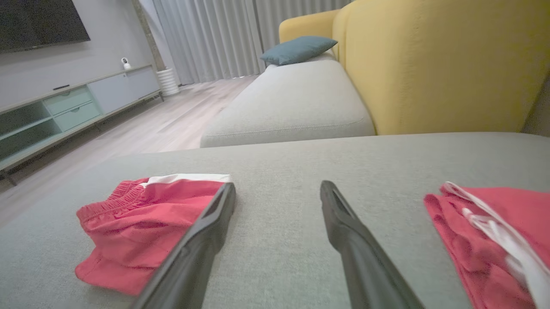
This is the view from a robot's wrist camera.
Find the depth of the surface at (x=280, y=197). In centimetres, please. approximately 29.6 cm
Which one's further back, the surface at (x=190, y=101) or the surface at (x=328, y=16)? the surface at (x=190, y=101)
Give the depth of the surface at (x=339, y=78) relative to the camera. In centimetres, please. approximately 95.8 cm
Depth-wise, which is further back, the surface at (x=352, y=151) or the surface at (x=158, y=37)? the surface at (x=158, y=37)
What's the depth of the surface at (x=265, y=259) in this frame? In centimetres, please. approximately 22.4 cm
